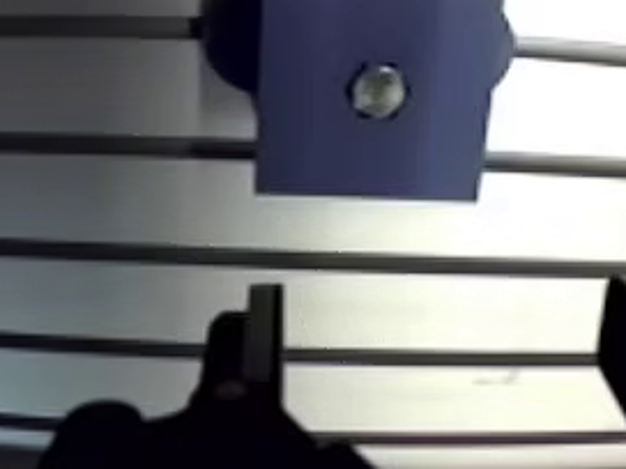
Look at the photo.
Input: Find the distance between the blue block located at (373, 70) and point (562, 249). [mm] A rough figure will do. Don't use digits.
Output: One hundred fifty-eight millimetres
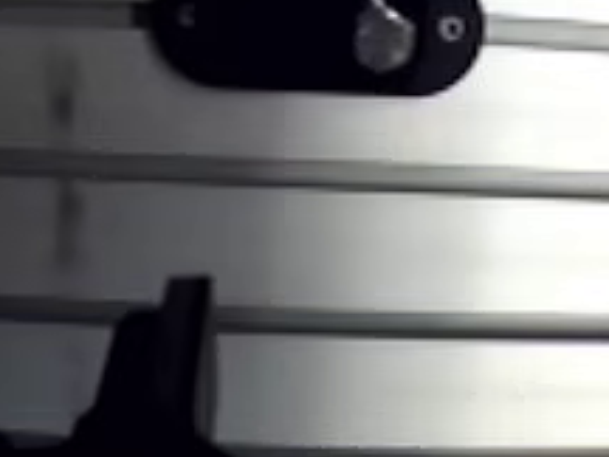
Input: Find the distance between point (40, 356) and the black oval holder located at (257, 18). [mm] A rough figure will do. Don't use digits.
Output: One hundred thirty-seven millimetres
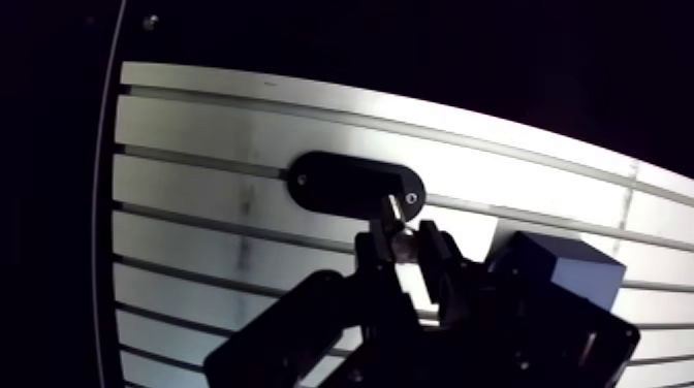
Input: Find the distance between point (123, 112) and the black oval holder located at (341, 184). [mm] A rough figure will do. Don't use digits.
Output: One hundred eighty-nine millimetres
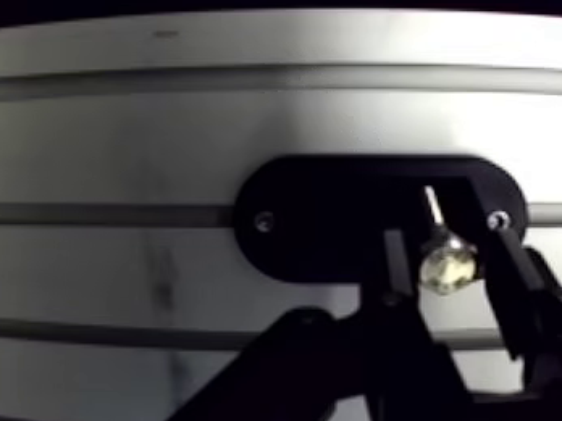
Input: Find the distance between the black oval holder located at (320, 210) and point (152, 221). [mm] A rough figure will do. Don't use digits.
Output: Sixty-seven millimetres
